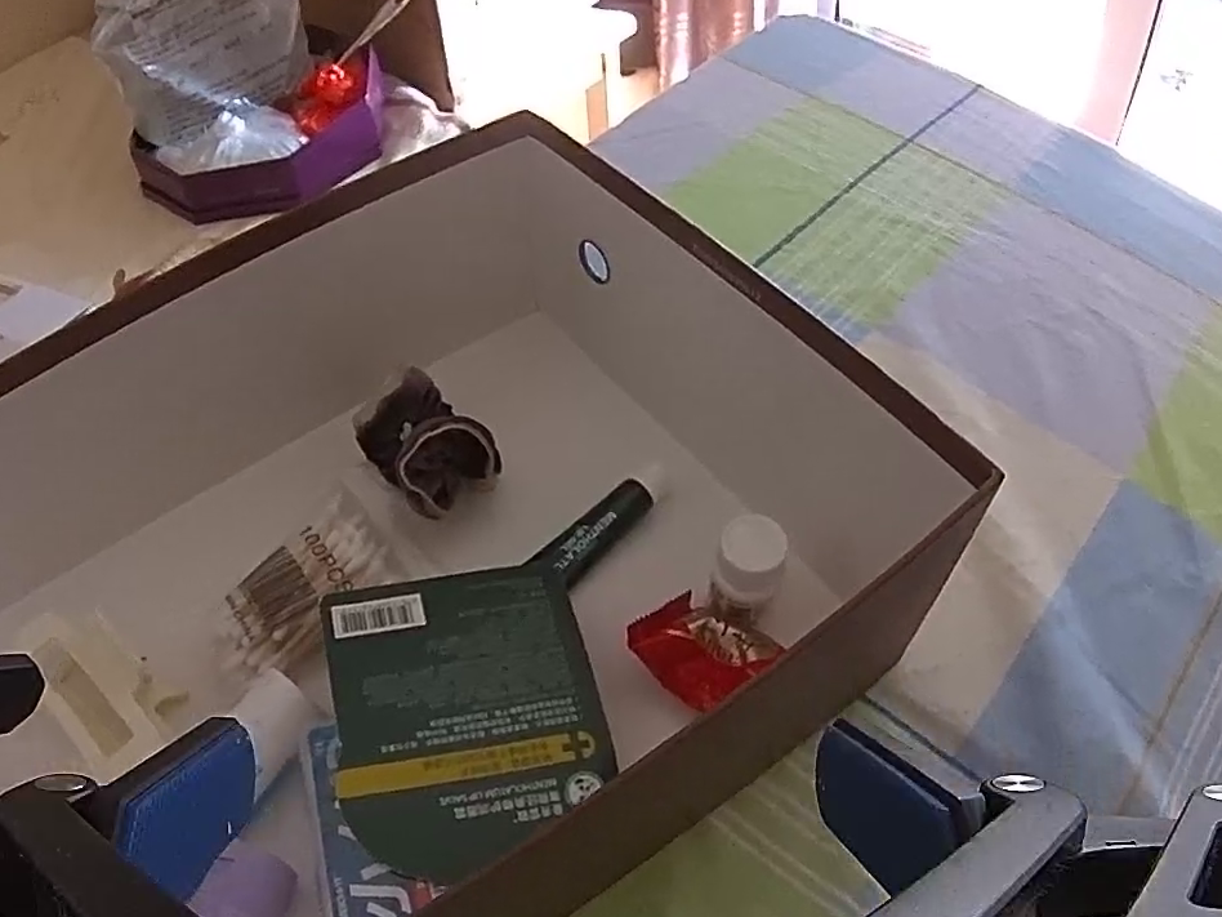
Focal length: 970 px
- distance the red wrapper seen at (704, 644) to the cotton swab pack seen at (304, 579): 152 mm.
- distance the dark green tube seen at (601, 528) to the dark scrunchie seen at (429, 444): 77 mm.
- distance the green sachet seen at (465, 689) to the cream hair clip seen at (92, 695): 146 mm.
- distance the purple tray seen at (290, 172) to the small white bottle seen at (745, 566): 819 mm.
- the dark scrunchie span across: 53 mm.
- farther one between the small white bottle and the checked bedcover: The checked bedcover.
